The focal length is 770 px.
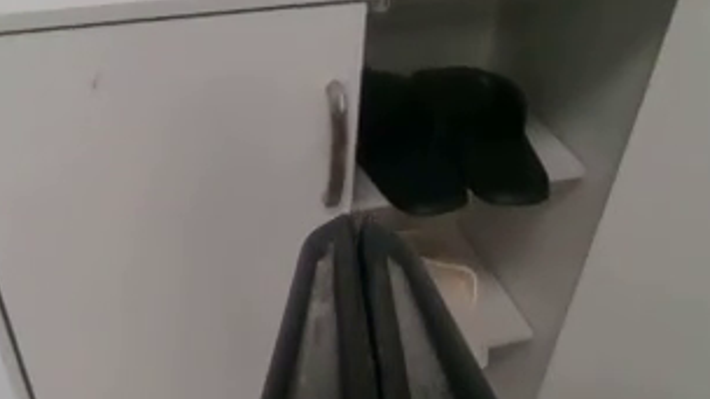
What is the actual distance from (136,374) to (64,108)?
0.791 ft

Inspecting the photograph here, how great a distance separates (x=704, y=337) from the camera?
2.309 feet

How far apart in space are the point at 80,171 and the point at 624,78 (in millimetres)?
440

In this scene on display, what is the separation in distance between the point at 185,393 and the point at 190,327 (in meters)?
0.078

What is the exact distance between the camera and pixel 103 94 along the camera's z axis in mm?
445

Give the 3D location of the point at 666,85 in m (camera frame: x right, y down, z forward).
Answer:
(0.230, -0.083, 0.604)

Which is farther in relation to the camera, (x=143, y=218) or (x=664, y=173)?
(x=664, y=173)

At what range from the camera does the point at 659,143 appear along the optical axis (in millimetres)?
630

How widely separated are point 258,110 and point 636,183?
0.335 metres

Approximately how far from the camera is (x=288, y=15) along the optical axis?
459 millimetres

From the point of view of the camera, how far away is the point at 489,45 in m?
0.886

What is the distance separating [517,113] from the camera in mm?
755

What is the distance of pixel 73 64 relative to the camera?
0.427 metres

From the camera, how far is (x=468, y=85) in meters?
0.776

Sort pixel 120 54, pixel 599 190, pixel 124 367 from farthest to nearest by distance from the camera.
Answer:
pixel 599 190 → pixel 124 367 → pixel 120 54

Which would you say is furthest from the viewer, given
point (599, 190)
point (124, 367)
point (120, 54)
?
point (599, 190)

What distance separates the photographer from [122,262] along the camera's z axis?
51.9 cm

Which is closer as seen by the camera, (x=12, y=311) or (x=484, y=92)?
(x=12, y=311)

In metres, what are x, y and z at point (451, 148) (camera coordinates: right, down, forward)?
(0.086, -0.046, 0.724)

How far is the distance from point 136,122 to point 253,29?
0.089 metres

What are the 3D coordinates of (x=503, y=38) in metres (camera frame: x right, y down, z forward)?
(0.155, -0.170, 0.859)

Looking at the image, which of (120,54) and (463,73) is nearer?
(120,54)

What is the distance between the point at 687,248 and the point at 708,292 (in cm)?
4.8
